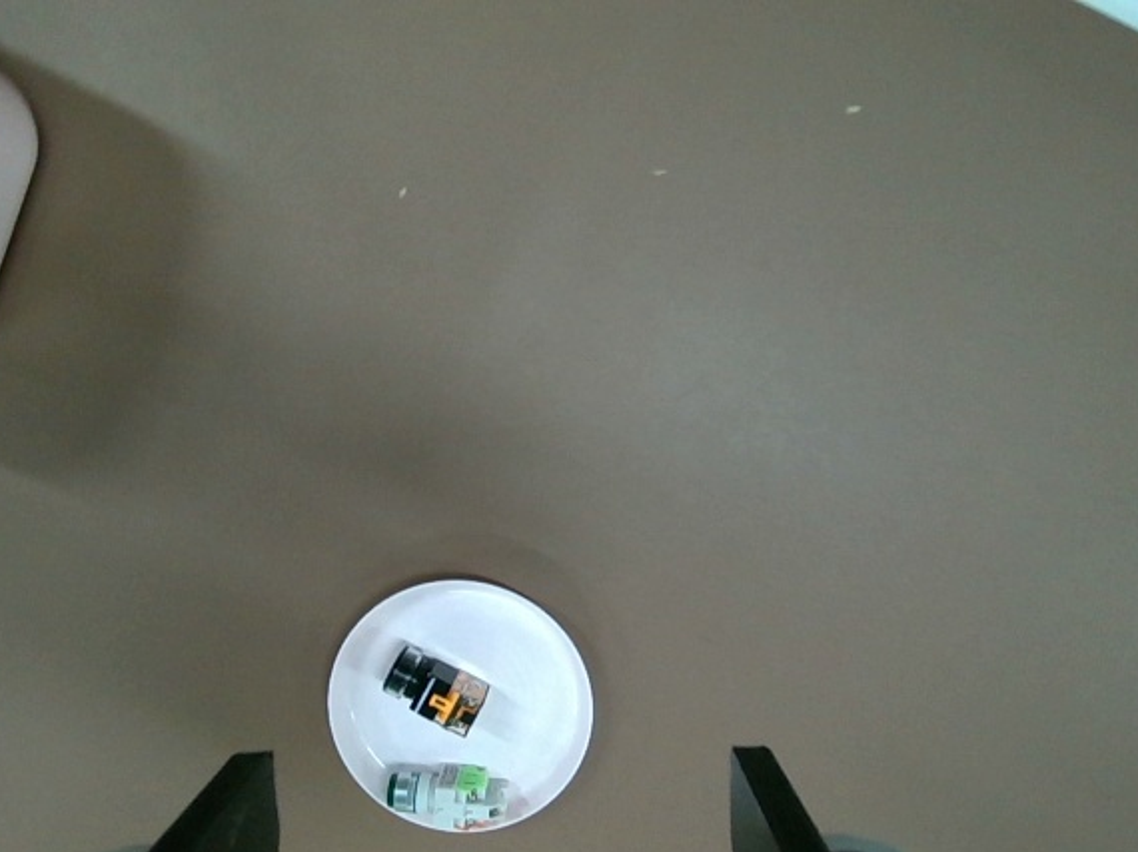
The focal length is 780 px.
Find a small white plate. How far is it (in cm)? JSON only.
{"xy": [530, 737], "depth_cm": 54.6}
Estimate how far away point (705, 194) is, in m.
0.50
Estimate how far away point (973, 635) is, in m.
0.54
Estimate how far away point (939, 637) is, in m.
0.54
